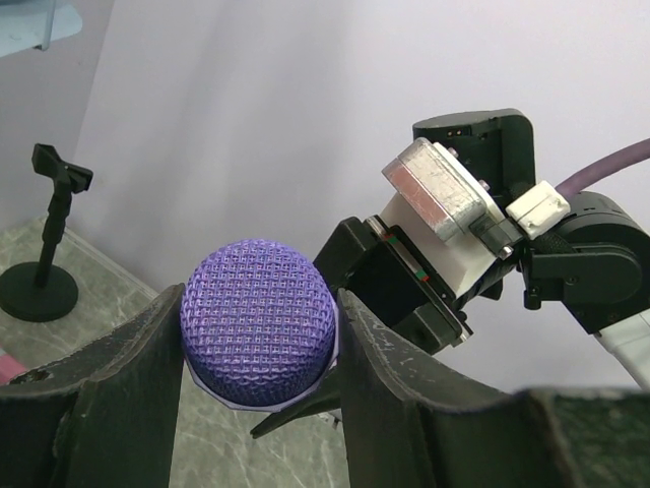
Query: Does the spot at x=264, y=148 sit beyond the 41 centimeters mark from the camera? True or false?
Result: True
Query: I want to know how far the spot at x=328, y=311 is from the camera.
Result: 12.5 centimeters
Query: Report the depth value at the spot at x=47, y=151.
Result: 50.9 centimeters
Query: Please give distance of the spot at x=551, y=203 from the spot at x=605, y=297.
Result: 11.3 centimeters
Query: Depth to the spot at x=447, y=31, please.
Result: 52.4 centimeters
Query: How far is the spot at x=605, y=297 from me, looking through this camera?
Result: 26.1 centimeters
